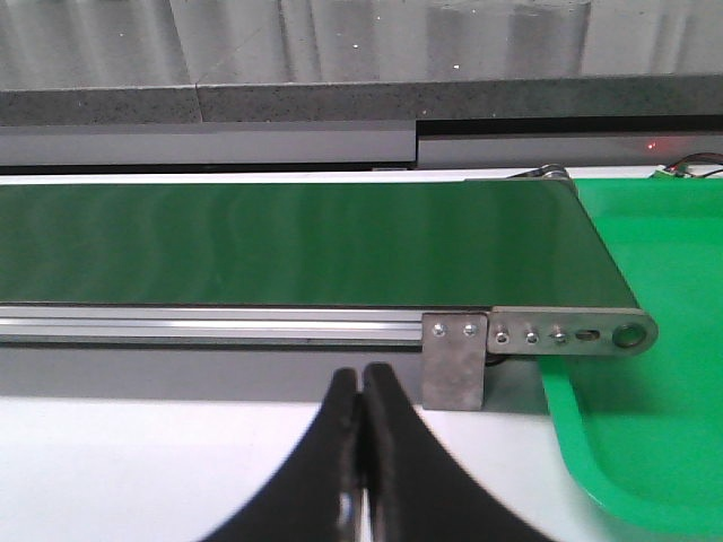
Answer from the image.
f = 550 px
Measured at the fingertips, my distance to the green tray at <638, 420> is 0.241 m.
